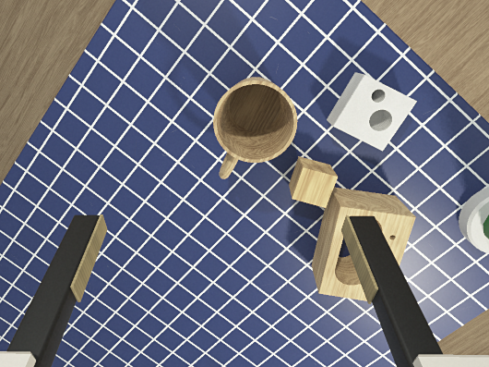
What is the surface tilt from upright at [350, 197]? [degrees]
~0°

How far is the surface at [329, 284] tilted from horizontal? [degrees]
~0°

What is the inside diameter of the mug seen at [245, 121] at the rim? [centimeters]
~7.2cm

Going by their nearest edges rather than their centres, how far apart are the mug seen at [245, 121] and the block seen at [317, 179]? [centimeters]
~5.1cm

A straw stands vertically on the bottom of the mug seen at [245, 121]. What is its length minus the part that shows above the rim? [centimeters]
~9.8cm

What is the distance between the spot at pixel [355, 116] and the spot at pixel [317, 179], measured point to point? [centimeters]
~8.3cm

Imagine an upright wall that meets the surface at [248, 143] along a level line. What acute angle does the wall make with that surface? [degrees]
~3°

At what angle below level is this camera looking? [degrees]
~67°

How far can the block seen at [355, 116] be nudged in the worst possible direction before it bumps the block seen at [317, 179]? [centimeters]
~4.8cm

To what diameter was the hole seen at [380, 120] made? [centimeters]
~2.4cm

